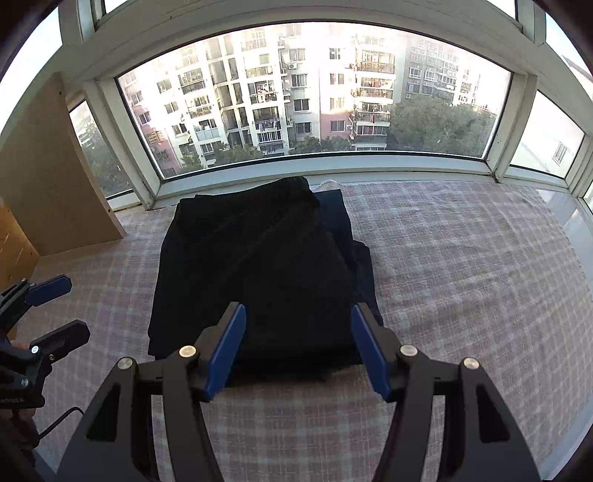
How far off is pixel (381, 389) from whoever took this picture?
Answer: Roughly 6.7 centimeters.
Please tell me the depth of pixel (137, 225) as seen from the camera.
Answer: I'd say 41.3 centimeters.
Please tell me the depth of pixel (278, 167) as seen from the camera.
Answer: 44.3 centimeters or so.
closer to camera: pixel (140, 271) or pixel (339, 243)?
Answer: The nearer one is pixel (339, 243).
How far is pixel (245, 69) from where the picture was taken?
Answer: I'd estimate 29.4 centimeters.
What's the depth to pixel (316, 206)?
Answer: Estimated at 28.6 centimeters.
